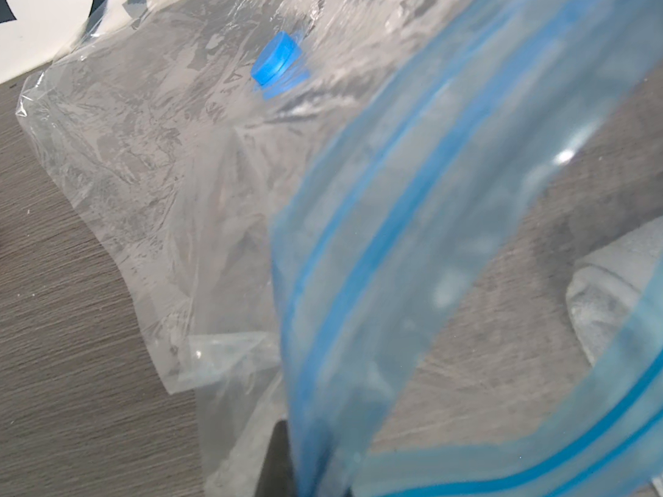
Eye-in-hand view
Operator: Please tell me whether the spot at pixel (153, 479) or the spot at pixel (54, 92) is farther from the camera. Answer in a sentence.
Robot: The spot at pixel (54, 92) is deeper.
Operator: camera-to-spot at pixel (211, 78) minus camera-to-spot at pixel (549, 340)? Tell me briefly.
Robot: By about 10.2 centimetres.
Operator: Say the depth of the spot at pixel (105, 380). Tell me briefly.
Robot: 26.2 centimetres from the camera.
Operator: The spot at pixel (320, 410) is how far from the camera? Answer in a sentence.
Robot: The spot at pixel (320, 410) sits about 22.2 centimetres away.
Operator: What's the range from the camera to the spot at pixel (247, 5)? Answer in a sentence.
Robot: I'd say 33.7 centimetres.
